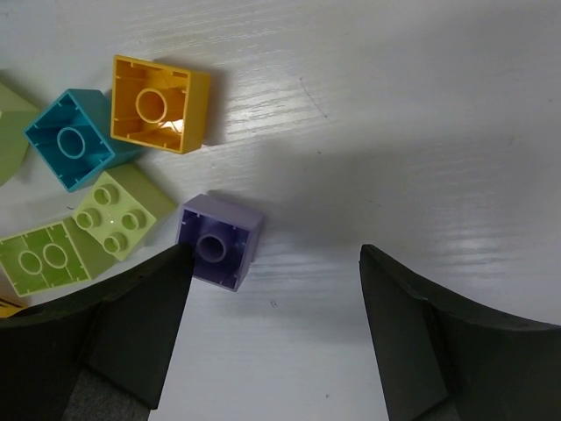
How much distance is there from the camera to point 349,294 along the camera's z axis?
16.5 cm

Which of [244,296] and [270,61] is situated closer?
[270,61]

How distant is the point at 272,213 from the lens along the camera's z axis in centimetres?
15.9

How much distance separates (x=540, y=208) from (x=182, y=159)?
0.155 m

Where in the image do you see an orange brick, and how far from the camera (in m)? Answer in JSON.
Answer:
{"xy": [160, 103], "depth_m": 0.137}

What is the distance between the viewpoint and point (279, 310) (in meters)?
0.174

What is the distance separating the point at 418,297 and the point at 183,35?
13.4 centimetres

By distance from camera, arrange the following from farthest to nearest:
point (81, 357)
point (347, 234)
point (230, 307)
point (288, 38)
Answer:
point (230, 307) → point (347, 234) → point (288, 38) → point (81, 357)

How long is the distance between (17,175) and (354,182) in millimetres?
172

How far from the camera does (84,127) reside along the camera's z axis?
0.143 m

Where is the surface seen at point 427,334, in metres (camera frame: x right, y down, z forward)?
(0.031, 0.029, 0.077)

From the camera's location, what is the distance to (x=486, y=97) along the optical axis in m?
0.130

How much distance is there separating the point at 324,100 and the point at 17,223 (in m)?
0.177

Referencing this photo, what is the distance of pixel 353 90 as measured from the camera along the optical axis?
5.42 inches

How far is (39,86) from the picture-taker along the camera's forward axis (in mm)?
160

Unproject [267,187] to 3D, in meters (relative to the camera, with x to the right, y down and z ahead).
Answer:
(-0.009, -0.009, 0.156)

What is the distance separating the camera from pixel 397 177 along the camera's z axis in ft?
0.475

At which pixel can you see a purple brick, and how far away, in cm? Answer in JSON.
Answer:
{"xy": [219, 241], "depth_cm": 15.1}

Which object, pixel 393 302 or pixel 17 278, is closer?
pixel 393 302
